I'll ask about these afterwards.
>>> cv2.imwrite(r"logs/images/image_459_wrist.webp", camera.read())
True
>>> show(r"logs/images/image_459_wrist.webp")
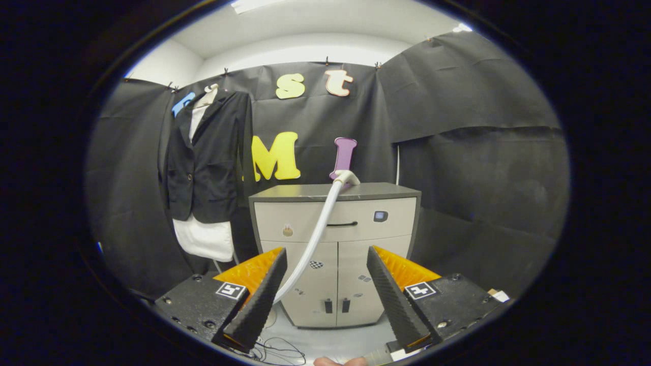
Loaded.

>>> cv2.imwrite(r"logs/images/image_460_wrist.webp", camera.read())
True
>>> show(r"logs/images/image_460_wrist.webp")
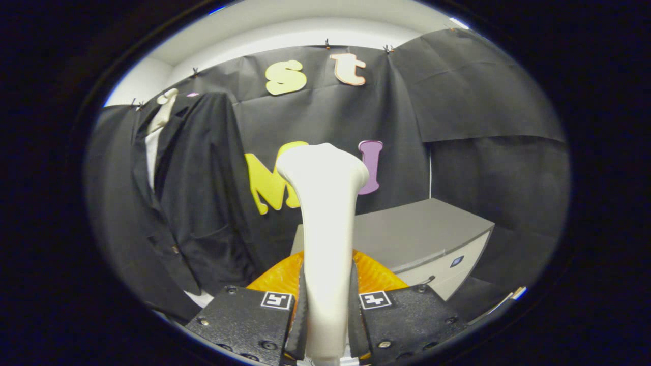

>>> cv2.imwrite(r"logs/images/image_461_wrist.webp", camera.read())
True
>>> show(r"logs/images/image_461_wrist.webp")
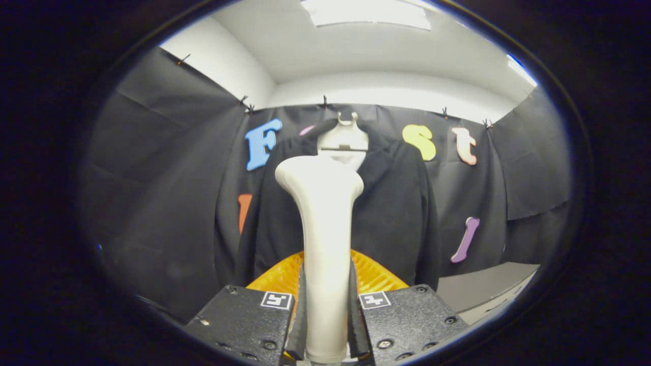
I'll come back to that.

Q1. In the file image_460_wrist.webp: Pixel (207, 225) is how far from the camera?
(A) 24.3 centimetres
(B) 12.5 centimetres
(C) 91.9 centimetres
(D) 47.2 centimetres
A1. (A)

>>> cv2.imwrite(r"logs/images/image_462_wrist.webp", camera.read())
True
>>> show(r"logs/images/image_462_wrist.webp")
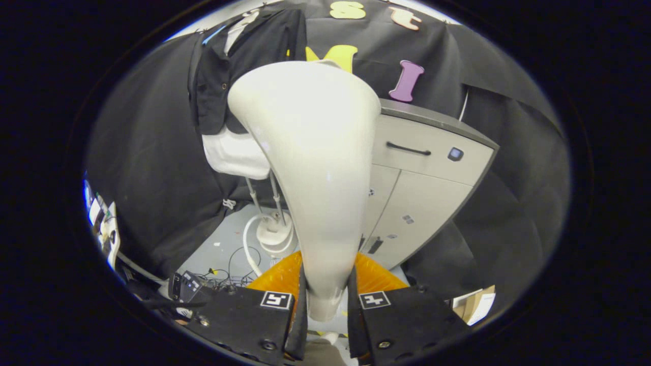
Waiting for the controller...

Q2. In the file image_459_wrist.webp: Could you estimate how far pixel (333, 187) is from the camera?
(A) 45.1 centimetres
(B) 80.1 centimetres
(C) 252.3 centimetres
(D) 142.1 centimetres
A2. (A)

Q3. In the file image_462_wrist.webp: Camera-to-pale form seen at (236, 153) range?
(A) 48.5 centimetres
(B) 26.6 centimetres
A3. (A)

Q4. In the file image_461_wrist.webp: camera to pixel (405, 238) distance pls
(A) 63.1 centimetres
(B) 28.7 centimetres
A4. (B)

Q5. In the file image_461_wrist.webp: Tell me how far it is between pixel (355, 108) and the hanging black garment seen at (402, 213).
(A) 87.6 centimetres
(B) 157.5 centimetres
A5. (A)

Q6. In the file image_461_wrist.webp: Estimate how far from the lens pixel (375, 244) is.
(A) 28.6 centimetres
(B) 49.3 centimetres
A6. (A)

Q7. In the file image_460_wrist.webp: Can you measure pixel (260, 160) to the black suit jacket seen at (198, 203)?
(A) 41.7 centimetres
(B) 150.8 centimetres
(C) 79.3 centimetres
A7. (A)

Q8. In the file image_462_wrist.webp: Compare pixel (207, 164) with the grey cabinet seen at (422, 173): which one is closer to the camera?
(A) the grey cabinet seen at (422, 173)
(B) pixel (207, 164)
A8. (A)

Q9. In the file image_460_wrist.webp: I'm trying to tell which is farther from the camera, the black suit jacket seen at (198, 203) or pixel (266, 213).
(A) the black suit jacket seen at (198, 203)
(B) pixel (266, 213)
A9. (B)

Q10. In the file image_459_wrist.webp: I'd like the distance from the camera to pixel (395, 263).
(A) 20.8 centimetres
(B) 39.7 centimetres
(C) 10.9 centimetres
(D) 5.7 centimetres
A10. (C)

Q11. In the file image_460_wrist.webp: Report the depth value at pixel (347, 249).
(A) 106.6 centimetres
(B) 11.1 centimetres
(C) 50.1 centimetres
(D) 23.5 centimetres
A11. (B)

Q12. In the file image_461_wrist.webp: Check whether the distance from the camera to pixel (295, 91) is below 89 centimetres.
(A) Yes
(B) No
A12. (B)

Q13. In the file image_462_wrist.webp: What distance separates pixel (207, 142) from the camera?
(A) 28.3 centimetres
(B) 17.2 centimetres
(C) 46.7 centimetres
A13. (C)

